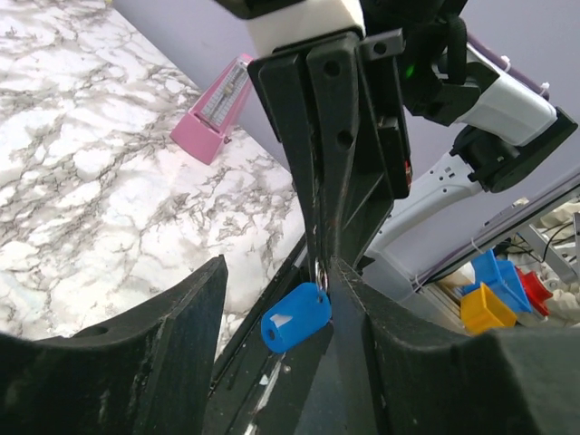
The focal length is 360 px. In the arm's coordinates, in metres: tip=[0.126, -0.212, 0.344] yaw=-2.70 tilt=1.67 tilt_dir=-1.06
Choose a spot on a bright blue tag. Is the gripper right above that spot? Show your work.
Bright blue tag: pixel (294, 318)
Going straight down, the gripper lands: below the image
Gap right in the image ~ 0.023 m
Gap up in the image ~ -0.007 m (measured in the arm's xy plane; from this camera angle, the point appears above the landing spot)
Image right, in the arm's axes = (cos(yaw), sin(yaw)) = (cos(-2.70), sin(-2.70)) = (-0.904, -0.427)
Image up, in the arm's axes = (-sin(yaw), cos(yaw)) = (0.427, -0.904)
Move = gap right * image right + gap up * image up = 0.023 * (-0.904, -0.427) + (-0.007) * (0.427, -0.904) = (-0.024, -0.003) m
Target = tip + move = (0.126, -0.212) + (-0.024, -0.003) = (0.102, -0.215) m
Distance to move = sqrt((-0.024)**2 + (-0.003)**2) = 0.024 m
Lined up (within 0.02 m)? 0.024 >= 0.02, so no
